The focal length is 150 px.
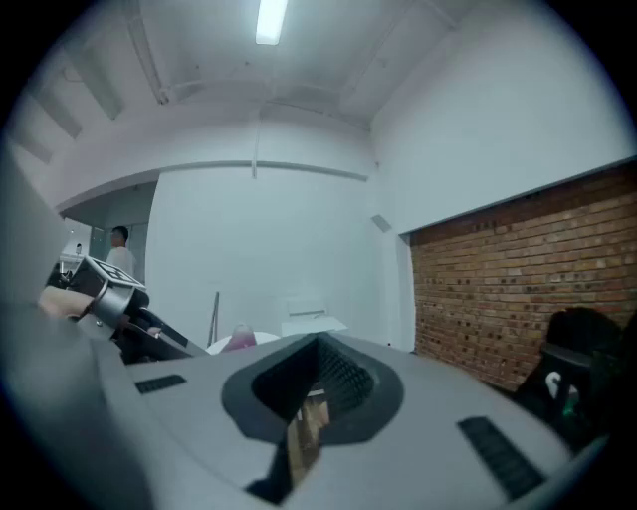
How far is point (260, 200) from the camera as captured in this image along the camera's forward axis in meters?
1.214

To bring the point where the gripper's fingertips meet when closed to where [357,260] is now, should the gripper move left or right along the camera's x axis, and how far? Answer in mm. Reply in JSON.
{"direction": "right", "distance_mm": 379}

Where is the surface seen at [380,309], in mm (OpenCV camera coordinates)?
(637, 554, 1453)

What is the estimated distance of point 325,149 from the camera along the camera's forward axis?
1432mm

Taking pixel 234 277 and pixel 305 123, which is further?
pixel 305 123

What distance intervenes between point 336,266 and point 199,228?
122.9 centimetres

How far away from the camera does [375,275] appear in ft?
4.842

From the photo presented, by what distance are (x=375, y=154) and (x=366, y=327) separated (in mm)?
2028

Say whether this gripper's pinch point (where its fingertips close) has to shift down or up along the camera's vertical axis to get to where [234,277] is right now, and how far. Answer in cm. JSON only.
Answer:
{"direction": "down", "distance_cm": 11.5}

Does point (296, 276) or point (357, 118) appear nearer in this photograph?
point (296, 276)

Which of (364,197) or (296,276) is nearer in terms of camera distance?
(296,276)

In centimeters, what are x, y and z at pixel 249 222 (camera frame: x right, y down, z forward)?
(-58.2, -27.8, 116.5)

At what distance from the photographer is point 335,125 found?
1.532 meters

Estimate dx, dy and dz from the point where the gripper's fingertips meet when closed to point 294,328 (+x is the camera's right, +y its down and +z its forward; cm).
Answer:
(-16.8, 44.5, 86.6)

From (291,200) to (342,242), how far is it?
0.614 meters

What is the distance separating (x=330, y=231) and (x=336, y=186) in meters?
0.501

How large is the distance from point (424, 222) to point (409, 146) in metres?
0.773

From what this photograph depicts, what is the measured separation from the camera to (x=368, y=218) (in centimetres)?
153.7

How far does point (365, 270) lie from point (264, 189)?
1220 mm

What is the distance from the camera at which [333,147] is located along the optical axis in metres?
1.469

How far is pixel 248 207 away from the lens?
1176mm

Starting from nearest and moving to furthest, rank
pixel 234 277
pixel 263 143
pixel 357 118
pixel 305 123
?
pixel 234 277 < pixel 263 143 < pixel 305 123 < pixel 357 118

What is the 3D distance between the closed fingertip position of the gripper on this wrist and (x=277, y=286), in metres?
1.138

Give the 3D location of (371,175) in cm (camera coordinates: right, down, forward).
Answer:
(61.2, -94.1, 158.7)

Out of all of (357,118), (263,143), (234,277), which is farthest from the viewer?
(357,118)

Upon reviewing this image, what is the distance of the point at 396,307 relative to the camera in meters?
1.380

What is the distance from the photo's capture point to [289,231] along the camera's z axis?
49.62 inches
